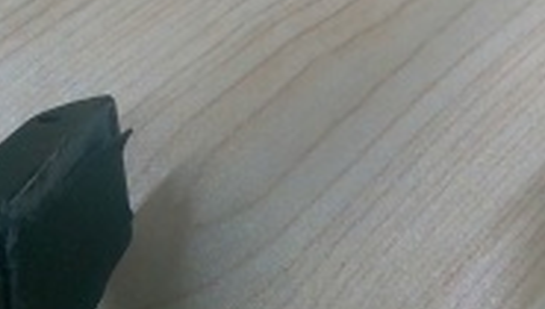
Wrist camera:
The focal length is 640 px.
- What's the 3D distance the point at <45, 86> to the point at <157, 39>? No need to be exact. Don't use digits.
- Twenty-two millimetres.
- Tell me the distance from the viewpoint to the point at <78, 295>. No need to be exact. Don't use digits.
- Seventy-eight millimetres.
- What depth would a depth sensor at the camera report for the point at <363, 16>? No need to be exact. Don't use digits.
- One hundred twenty-two millimetres.
- what's the real distance the point at <325, 10> to the point at <363, 16>
No need to be exact. Don't use digits.
- Seven millimetres.
- How far off is the point at <325, 10> from whoever took this picture? No need to be exact. Don't use digits.
- One hundred twenty-three millimetres.
- What's the camera depth reading for the point at <7, 77>? No need to be exact. Don't use digits.
- One hundred twenty-one millimetres.
- For this image, is the point at <172, 251> less than 150 millimetres away from the camera? (Y/N)
- Y.
- Measure the point at <172, 251> to the point at <7, 77>, straight line. No need to be exact. Don't use digits.
- Forty-six millimetres.
